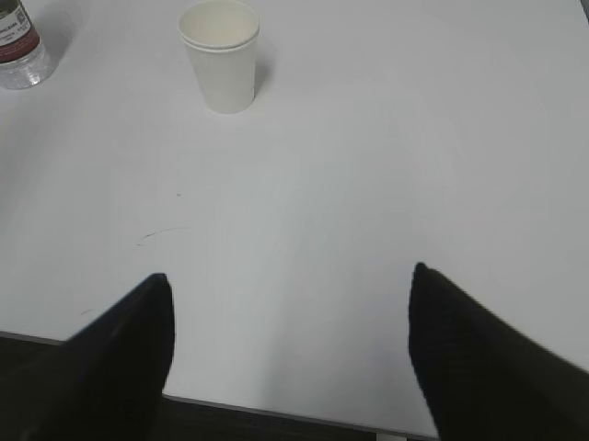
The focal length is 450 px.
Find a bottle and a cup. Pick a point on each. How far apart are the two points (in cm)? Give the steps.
Bottle: at (25, 60), depth ≈ 46.7 cm
Cup: at (219, 29), depth ≈ 45.9 cm
Difference across the image ≈ 20.2 cm
Depth difference = 46.7 − 45.9 = 0.8 cm
Total distance = √(difference across the image² + depth difference²) = √(20.2² + 0.8²) = 20.2 cm
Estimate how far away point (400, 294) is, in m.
0.356
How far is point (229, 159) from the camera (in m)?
0.431
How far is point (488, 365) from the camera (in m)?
0.082
